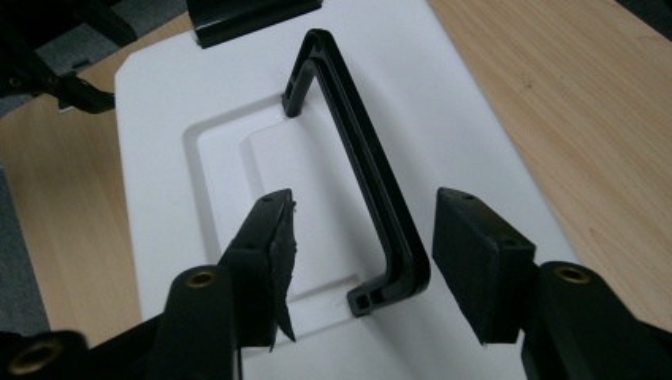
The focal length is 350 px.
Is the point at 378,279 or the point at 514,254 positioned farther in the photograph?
the point at 378,279

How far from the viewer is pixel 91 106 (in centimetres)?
25.9

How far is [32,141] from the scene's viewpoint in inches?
14.28

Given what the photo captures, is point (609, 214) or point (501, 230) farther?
point (609, 214)

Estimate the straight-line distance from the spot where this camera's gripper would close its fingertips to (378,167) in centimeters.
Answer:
1.5

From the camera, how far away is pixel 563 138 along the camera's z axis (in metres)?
0.293

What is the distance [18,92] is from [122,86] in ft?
0.300

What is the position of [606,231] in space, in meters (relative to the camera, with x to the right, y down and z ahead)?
(0.210, 0.033, 0.266)

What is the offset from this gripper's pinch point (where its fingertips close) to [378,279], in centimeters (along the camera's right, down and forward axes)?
(0.6, 2.4, 0.5)

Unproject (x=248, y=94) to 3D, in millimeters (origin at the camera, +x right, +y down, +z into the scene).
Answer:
(-45, -49, 176)

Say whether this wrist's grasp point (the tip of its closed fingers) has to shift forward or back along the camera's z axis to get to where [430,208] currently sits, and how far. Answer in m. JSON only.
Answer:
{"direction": "forward", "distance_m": 0.035}

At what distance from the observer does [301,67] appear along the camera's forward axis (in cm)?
14.4

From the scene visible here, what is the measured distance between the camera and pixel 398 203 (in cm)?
10.8

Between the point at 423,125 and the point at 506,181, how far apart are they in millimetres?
44

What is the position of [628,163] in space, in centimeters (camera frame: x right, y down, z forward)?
(24.0, -2.1, 28.0)

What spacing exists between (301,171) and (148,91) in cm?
9.9

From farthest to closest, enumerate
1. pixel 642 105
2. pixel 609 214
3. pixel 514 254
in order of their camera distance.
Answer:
pixel 642 105
pixel 609 214
pixel 514 254

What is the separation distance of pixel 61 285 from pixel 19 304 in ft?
0.615

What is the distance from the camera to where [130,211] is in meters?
0.161

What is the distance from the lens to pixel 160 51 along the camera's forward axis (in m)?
0.191

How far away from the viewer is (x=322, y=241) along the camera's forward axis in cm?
14.6

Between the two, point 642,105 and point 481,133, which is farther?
point 642,105

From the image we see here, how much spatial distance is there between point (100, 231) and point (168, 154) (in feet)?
0.689

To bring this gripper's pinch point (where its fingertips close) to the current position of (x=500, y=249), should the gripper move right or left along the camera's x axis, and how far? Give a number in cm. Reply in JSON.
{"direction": "right", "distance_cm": 2.4}

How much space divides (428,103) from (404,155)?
0.097 ft

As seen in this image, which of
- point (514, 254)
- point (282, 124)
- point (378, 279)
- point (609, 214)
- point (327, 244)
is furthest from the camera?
point (609, 214)

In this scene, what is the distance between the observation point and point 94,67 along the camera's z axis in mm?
389
